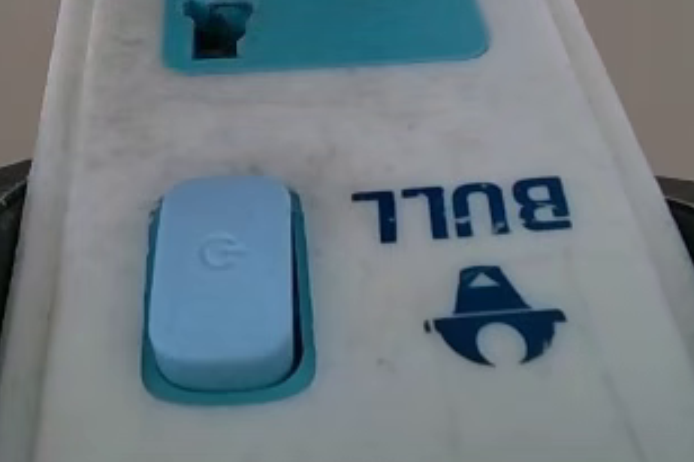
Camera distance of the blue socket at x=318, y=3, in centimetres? roughly 9 cm
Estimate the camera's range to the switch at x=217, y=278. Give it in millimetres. roughly 69 mm
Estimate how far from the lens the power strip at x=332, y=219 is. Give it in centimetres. roughly 8 cm
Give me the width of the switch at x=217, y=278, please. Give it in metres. roughly 0.01 m
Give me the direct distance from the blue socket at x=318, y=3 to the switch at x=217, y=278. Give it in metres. roughly 0.04 m
